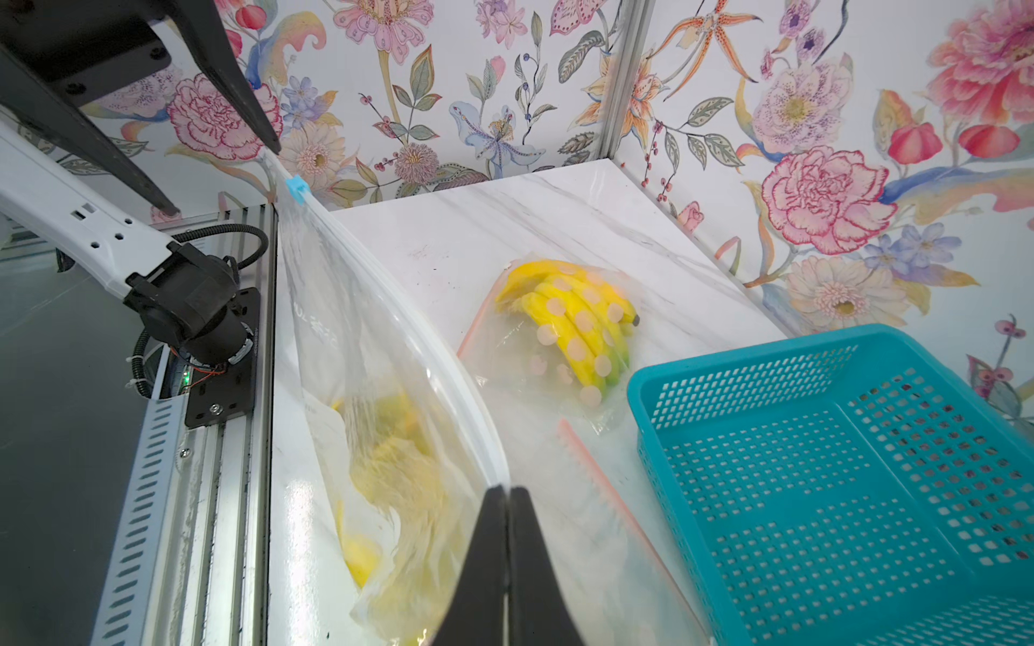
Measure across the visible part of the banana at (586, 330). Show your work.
Physical size ≈ 14.4 cm
Edge pixels: (547, 278), (619, 374)
Size in pixels = √((619 − 547)² + (374 − 278)²) = 120 px
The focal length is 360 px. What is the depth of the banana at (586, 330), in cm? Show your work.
Depth = focal length × physical size ÷ size in pixels = 360 × 14.4 ÷ 120 = 43.2 cm
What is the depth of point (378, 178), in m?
0.751
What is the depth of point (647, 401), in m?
0.381
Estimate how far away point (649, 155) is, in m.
0.755
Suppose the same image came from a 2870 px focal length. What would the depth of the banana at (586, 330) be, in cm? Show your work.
Depth = focal length × physical size ÷ size in pixels = 2870 × 14.4 ÷ 120 = 344.4 cm
